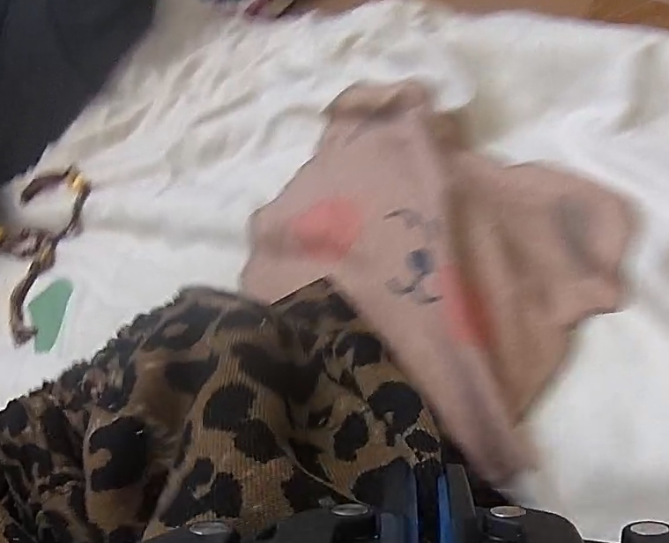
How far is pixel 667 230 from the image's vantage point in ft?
0.745

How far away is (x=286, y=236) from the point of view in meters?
0.323

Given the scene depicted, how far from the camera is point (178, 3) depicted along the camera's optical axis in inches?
19.60

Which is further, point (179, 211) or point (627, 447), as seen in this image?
point (179, 211)

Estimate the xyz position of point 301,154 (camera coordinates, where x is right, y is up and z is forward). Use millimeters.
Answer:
(-19, 64, 357)

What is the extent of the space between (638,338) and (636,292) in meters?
0.019

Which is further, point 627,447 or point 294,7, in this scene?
point 294,7

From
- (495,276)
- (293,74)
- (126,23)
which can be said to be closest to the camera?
(495,276)

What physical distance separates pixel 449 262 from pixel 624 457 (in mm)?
103

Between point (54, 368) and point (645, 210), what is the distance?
0.307 m

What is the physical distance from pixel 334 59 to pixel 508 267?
7.99 inches

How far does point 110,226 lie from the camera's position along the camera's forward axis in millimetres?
399

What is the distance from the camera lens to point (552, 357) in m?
0.222

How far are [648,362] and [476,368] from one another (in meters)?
0.061

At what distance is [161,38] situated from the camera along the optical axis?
491mm

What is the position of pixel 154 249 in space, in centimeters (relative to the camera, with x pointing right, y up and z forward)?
(-10.3, 1.3, 36.4)

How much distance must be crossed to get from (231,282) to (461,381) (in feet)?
0.448

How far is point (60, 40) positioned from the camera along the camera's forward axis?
47.4 centimetres

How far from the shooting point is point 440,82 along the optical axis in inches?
12.97

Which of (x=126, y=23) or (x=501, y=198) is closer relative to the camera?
(x=501, y=198)

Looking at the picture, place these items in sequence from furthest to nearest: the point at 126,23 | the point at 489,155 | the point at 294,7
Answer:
the point at 294,7 > the point at 126,23 > the point at 489,155

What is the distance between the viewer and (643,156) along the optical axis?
0.258 meters

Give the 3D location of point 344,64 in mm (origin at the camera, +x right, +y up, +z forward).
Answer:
(3, 125, 384)
